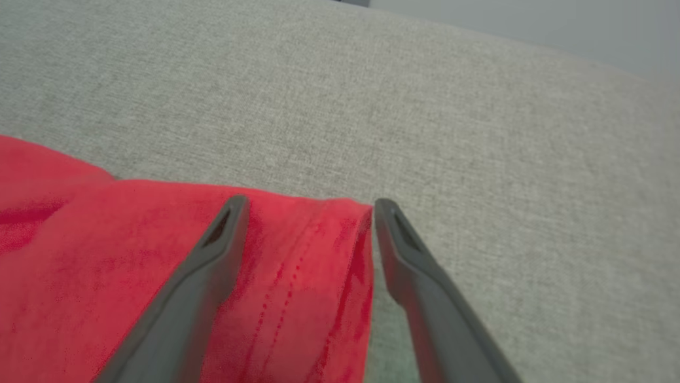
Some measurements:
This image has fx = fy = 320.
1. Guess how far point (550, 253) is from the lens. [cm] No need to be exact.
Roughly 13 cm
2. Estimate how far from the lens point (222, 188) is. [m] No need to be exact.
Roughly 0.11 m
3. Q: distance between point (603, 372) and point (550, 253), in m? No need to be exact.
Roughly 0.04 m
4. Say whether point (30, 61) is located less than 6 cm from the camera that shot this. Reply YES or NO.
NO
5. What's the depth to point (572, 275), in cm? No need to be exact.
Roughly 12 cm
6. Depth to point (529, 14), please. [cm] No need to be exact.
Roughly 43 cm
